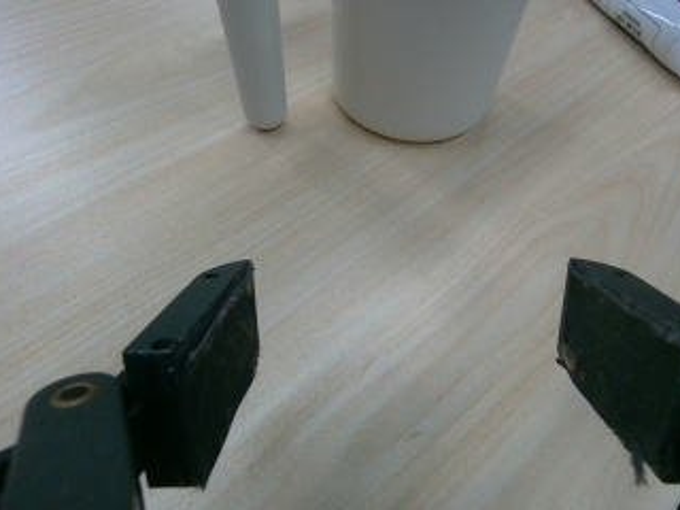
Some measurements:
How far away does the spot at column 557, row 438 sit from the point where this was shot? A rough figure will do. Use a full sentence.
Measured from the camera, the spot at column 557, row 438 is 5 in away.

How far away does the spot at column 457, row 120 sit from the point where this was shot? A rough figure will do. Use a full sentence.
Measured from the camera, the spot at column 457, row 120 is 7 in away.

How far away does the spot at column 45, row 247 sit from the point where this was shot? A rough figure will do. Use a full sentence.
Measured from the camera, the spot at column 45, row 247 is 6 in away.

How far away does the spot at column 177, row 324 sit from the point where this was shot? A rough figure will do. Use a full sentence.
Measured from the camera, the spot at column 177, row 324 is 3 in away.

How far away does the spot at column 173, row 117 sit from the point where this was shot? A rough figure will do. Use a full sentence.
Measured from the camera, the spot at column 173, row 117 is 8 in away.

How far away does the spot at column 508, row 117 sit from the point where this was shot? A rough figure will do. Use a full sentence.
Measured from the camera, the spot at column 508, row 117 is 8 in away.

